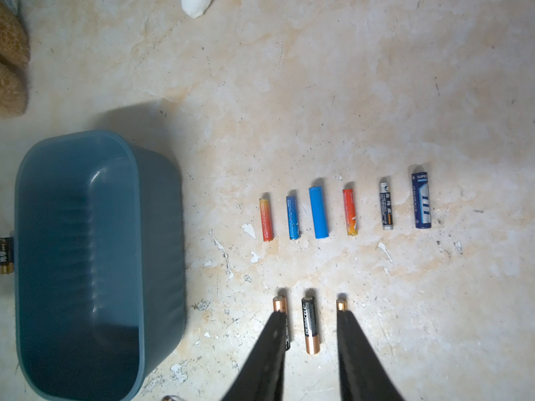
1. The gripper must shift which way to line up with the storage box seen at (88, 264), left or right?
The answer is left.
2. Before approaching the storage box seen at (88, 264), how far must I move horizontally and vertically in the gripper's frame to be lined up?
The gripper should go 27.1 cm to the left and 11.0 cm down.
